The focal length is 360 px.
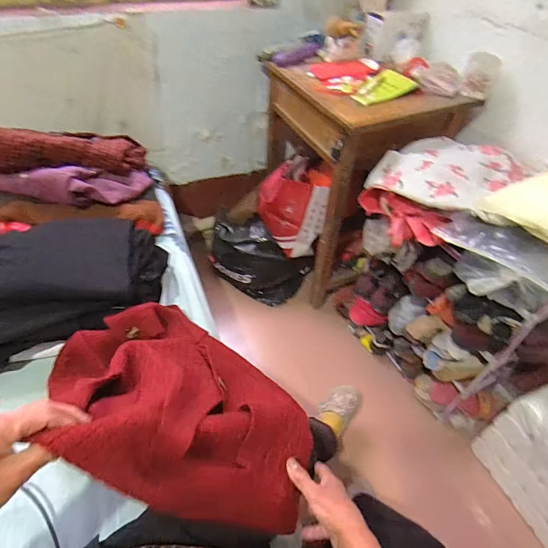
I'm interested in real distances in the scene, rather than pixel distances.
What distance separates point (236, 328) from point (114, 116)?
870mm

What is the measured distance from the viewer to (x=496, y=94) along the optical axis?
101.3 centimetres

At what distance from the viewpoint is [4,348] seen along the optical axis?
0.639 metres

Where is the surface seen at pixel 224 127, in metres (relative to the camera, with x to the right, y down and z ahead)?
(-0.199, -0.588, 1.458)

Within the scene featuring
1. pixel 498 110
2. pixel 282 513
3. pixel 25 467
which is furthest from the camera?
pixel 498 110

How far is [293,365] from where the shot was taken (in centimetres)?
132.6

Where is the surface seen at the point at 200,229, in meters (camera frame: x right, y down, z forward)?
(-0.323, -0.195, 1.596)

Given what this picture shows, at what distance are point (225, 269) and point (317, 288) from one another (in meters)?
0.384

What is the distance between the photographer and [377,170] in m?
0.973

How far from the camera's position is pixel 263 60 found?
1272 mm

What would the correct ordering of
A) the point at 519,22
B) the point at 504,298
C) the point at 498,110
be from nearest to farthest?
1. the point at 504,298
2. the point at 519,22
3. the point at 498,110

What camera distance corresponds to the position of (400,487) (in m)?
1.132

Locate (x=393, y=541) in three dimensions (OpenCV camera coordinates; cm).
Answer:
(19.2, 42.8, 58.4)

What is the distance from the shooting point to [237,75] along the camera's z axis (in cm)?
132.6

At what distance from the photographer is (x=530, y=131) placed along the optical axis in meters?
0.969

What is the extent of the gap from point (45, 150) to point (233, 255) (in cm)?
74.3

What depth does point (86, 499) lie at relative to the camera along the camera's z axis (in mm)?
547

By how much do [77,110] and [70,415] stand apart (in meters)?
1.195

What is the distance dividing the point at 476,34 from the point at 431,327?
829 millimetres

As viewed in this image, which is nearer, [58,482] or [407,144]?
[58,482]

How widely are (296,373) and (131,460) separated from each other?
0.978 metres

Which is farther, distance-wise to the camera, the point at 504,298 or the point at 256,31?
the point at 256,31

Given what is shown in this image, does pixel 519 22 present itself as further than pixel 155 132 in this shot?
No
